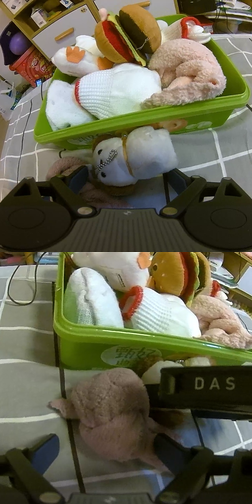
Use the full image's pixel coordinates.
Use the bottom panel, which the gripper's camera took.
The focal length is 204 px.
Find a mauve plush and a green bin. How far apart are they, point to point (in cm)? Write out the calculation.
Mauve plush: pixel (108, 412), depth ≈ 14.2 cm
Green bin: pixel (78, 338), depth ≈ 14.6 cm
Offset in the image plane ≈ 5.8 cm
Depth offset = 14.6 - 14.2 = 0.4 cm
Total distance = √(offset in the image plane² + depth offset²) = √(5.8² + 0.4²) = 5.8 cm
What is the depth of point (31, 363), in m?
0.185
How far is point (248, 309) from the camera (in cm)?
123.0
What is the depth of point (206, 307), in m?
0.216
